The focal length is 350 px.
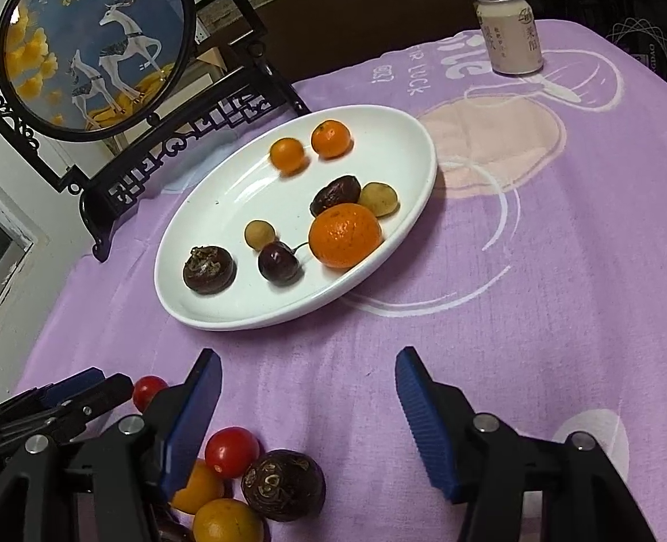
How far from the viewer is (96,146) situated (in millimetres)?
1225

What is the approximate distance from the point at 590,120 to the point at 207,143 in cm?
49.8

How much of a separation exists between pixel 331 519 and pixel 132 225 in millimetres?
515

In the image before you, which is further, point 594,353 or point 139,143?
point 139,143

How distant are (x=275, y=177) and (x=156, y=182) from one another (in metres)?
0.272

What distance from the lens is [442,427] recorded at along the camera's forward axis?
79 millimetres

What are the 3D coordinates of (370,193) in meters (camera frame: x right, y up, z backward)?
(0.026, 0.053, -0.239)

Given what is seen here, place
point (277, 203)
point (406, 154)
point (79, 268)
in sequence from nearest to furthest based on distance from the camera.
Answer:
point (406, 154) < point (277, 203) < point (79, 268)

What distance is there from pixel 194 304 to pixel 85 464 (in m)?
0.214

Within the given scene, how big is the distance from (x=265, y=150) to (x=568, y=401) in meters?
0.360

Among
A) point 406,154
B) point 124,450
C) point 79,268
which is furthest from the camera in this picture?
point 79,268

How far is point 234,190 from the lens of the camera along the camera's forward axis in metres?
0.366

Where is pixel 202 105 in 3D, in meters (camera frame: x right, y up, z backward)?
(-0.184, 0.237, -0.442)

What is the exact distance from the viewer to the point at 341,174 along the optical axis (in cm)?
31.2

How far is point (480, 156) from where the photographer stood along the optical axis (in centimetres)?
25.6

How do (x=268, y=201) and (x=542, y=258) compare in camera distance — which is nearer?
(x=542, y=258)

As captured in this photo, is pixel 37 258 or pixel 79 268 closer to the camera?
pixel 79 268

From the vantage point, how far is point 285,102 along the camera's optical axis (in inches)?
18.85

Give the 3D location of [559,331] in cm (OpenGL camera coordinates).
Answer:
(11.6, -3.1, -15.4)

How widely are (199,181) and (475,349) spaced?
1.429ft

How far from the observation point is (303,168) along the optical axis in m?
0.344

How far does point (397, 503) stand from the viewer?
0.138 m

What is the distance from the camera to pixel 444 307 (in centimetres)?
19.5
